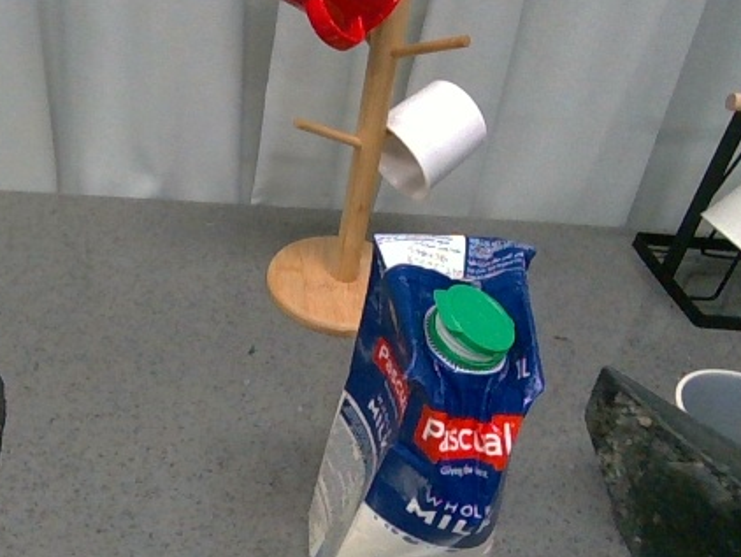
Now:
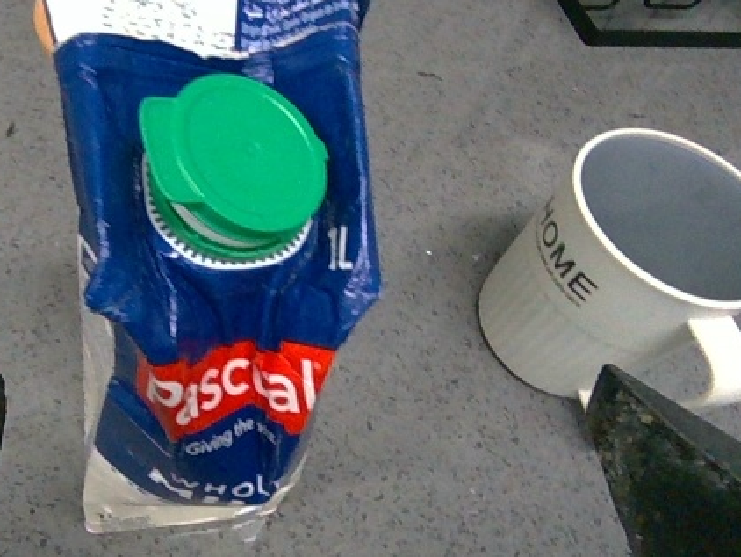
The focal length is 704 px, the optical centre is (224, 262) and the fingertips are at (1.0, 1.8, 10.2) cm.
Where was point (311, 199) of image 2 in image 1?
[508, 340]
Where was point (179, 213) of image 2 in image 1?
[446, 342]
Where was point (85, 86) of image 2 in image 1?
[402, 285]
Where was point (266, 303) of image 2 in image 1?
[483, 395]
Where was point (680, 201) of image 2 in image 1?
out of view
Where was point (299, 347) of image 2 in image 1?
[502, 416]
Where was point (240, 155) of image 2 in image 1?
[475, 316]
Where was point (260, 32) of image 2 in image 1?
[475, 272]
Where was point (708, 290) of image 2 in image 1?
out of view
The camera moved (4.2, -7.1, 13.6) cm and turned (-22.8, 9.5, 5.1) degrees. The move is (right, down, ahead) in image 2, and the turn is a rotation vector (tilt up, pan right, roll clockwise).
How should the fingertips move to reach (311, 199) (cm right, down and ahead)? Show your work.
Match in image 1: (508, 340)
Lens distortion: small
Without the rotation = (508, 340) rotated by (22.8, -9.5, -5.1) degrees = (380, 36)
Parallax in y = 36 − 199 = -163 px
Pixels from centre = 36 − 262 = -226 px
Depth = (focal length × move down − pixels from centre × move ahead) / parallax = (704 × (-7.1) − (-226) × 13.6) / (-163) = (-4998.4 − (-3073.6)) / (-163) = -1924.8 / (-163) = 11.8 cm
Right of the camera = (x − centre x) × depth / focal length = (311 − 224) × 11.8 / 704 = 1.5 cm
Down from the camera = (y − centre y) × depth / focal length = (199 − 262) × 11.8 / 704 = -1.1 cm
From the fingertips = (right, down, depth) − fingertips = (1.5, -1.1, 11.8) − (1.0, 1.8, 10.2) = (0.5, -2.9, 1.6) cm
Between the fingers? no
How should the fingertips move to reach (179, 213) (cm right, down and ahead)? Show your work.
Match in image 1: (446, 342)
Lens distortion: small
Without the rotation = (446, 342) rotated by (22.8, -9.5, -5.1) degrees = (321, 43)
Parallax in y = 43 − 213 = -170 px
Pixels from centre = 43 − 262 = -219 px
Depth = (focal length × move down − pixels from centre × move ahead) / parallax = (704 × (-7.1) − (-219) × 13.6) / (-170) = (-4998.4 − (-2978.4)) / (-170) = -2020 / (-170) = 11.9 cm
Right of the camera = (x − centre x) × depth / focal length = (179 − 224) × 11.9 / 704 = -0.8 cm
Down from the camera = (y − centre y) × depth / focal length = (213 − 262) × 11.9 / 704 = -0.8 cm
From the fingertips = (right, down, depth) − fingertips = (-0.8, -0.8, 11.9) − (1.0, 1.8, 10.2) = (-1.8, -2.6, 1.7) cm
Between the fingers? no
